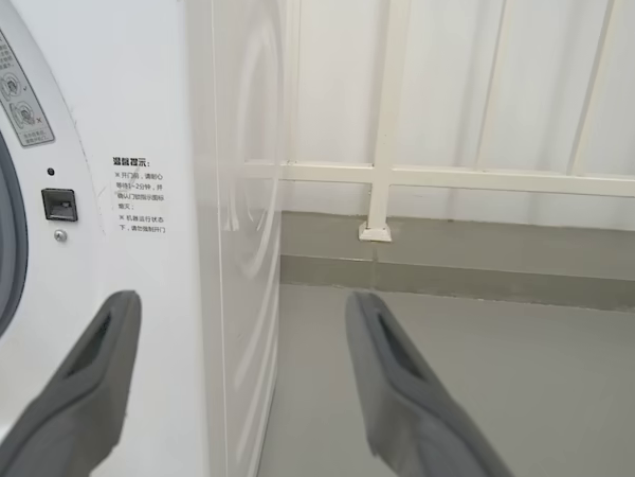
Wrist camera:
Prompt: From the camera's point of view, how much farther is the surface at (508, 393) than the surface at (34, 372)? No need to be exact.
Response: It's 22 in deeper.

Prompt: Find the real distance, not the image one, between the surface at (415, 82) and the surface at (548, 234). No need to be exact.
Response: It's about 20 in.

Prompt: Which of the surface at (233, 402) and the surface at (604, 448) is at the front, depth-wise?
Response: The surface at (233, 402) is in front.

